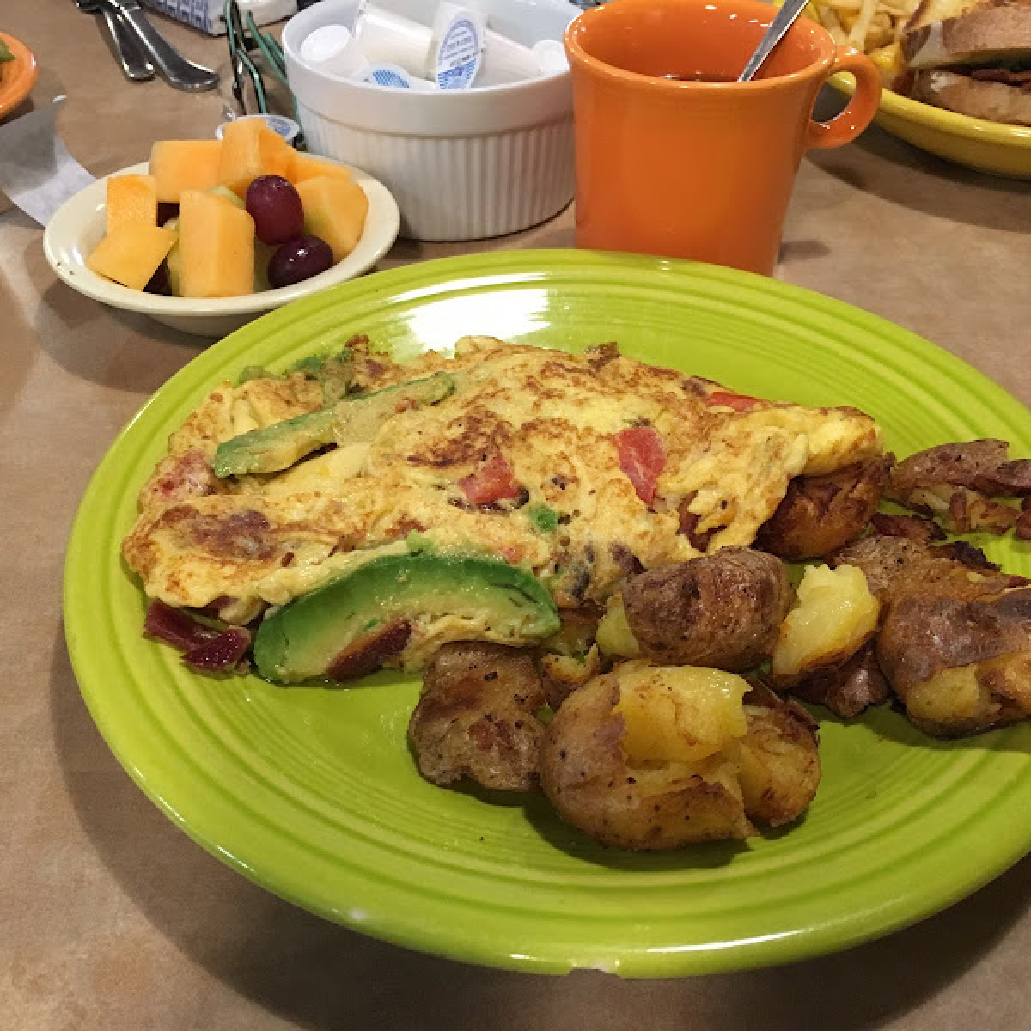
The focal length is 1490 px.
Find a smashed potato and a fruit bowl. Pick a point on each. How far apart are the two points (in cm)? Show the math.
Smashed potato: at (677, 758), depth ≈ 32.2 cm
Fruit bowl: at (201, 310), depth ≈ 46.8 cm
Gap in the image plane ≈ 17.8 cm
Depth gap = 46.8 - 32.2 = 14.6 cm
Distance = √(gap in the image plane² + depth gap²) = √(17.8² + 14.6²) = 23.0 cm
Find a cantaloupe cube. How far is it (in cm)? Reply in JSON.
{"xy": [213, 246], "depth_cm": 48.0}
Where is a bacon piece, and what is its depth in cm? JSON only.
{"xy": [370, 650], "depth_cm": 36.1}
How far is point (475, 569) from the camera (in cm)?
36.3
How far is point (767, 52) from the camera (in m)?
0.460
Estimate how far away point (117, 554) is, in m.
0.370
